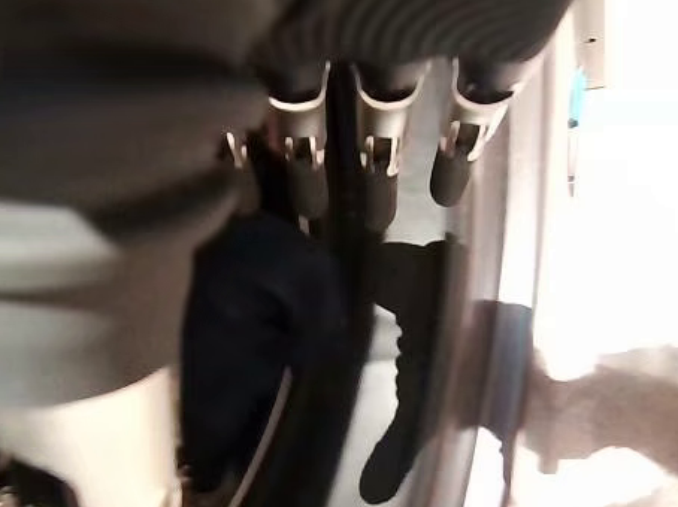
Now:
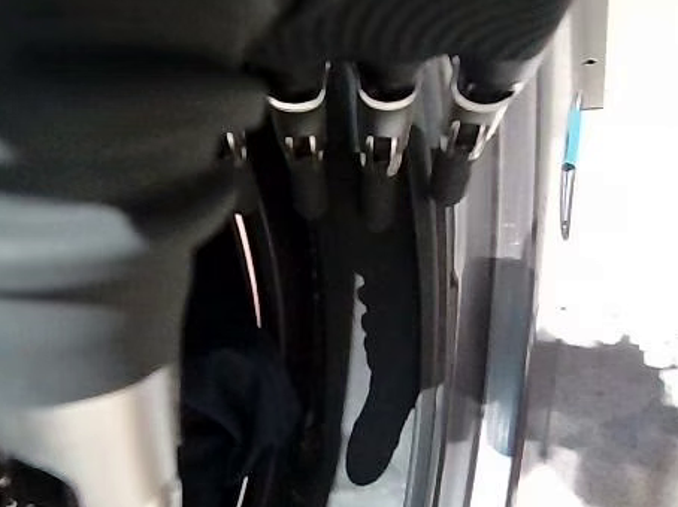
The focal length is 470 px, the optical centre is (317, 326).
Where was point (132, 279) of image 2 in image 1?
on the gripper
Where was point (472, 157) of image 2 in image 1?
on the gripper
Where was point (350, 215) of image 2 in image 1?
hidden
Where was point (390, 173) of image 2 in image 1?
on the gripper
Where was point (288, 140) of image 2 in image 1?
on the gripper
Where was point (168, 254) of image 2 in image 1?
on the gripper
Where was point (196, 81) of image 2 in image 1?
on the gripper
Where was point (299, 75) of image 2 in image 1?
on the gripper
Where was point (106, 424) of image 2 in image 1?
on the gripper
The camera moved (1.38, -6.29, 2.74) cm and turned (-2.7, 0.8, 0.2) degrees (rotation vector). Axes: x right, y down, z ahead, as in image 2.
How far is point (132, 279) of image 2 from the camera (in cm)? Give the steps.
In image 1: it moves with the camera, so can't triangulate
Depth ≈ 6.1 cm
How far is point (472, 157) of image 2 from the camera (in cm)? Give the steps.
In image 1: it moves with the camera, so can't triangulate
Depth ≈ 13.3 cm
